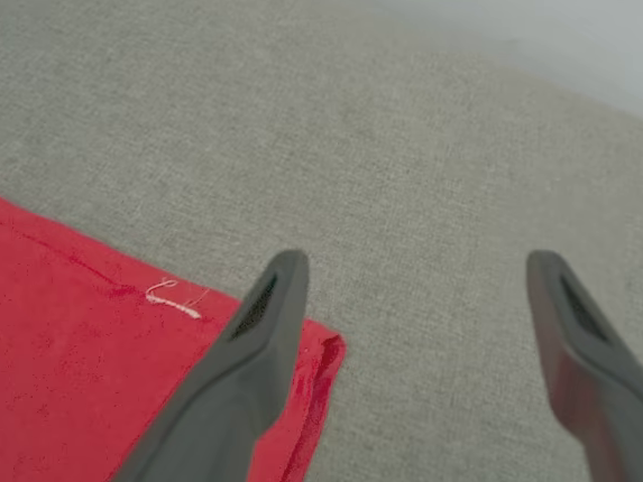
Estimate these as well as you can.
**Question:** Give me the depth of pixel (x=1, y=471). Answer in a sentence.
**Answer:** Pixel (x=1, y=471) lies at roughly 217mm from the camera.

**Question:** depth from camera for pixel (x=121, y=234)
Answer in a sentence.
**Answer:** From where the picture was taken, pixel (x=121, y=234) is about 264mm away.

**Question:** I need to know which is nearer the camera, pixel (x=207, y=42) or pixel (x=229, y=240). Answer in a sentence.
**Answer:** Of pixel (x=229, y=240) and pixel (x=207, y=42), the one nearer the lens is pixel (x=229, y=240).

**Question:** Please compute the straight-line distance between pixel (x=170, y=67) and pixel (x=182, y=467). Answer in a sentence.
**Answer:** Between pixel (x=170, y=67) and pixel (x=182, y=467), the distance is 286mm.

**Question:** If I drew a straight line from pixel (x=496, y=209) to pixel (x=207, y=42), how long would it be? Answer in a sentence.
**Answer:** The distance from pixel (x=496, y=209) to pixel (x=207, y=42) is 194mm.

**Question:** Looking from the camera, how much further away is pixel (x=170, y=67) than pixel (x=182, y=467)? Answer in a sentence.
**Answer:** Measured from the camera, pixel (x=170, y=67) sits behind pixel (x=182, y=467) by 249mm.

